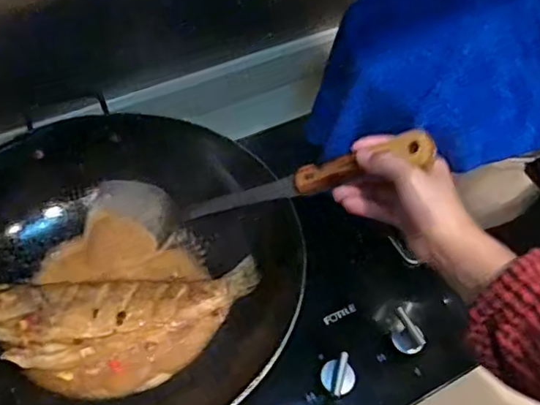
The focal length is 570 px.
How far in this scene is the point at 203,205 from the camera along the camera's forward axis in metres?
0.614

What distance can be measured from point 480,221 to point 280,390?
10.79 inches

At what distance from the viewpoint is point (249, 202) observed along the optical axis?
1.965 ft

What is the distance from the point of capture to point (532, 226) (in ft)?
1.797

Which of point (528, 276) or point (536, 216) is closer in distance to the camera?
point (528, 276)

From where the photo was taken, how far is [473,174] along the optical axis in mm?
588

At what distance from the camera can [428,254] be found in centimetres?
44.2

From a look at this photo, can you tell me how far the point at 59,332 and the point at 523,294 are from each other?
0.396 meters

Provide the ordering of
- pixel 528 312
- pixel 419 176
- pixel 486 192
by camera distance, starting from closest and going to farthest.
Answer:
pixel 528 312
pixel 419 176
pixel 486 192

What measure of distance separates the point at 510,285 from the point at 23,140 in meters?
0.475

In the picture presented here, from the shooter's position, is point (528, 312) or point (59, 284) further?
point (59, 284)

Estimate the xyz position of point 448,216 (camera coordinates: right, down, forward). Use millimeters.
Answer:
(136, 11, 431)

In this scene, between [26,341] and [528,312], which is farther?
[26,341]

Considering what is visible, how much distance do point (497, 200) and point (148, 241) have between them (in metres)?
0.363

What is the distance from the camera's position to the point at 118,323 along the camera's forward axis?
533 mm

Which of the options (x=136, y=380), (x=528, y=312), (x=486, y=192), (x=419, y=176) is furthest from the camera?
(x=486, y=192)

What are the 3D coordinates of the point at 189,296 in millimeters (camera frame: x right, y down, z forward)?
(-78, 91, 556)

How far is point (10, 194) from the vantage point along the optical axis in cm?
57.4

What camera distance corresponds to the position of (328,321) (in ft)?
2.108

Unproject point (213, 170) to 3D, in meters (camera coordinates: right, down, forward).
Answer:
(-0.060, -0.034, 0.606)

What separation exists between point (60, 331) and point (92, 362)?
0.140 ft

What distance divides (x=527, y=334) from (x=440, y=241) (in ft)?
0.287

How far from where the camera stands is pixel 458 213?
1.429ft
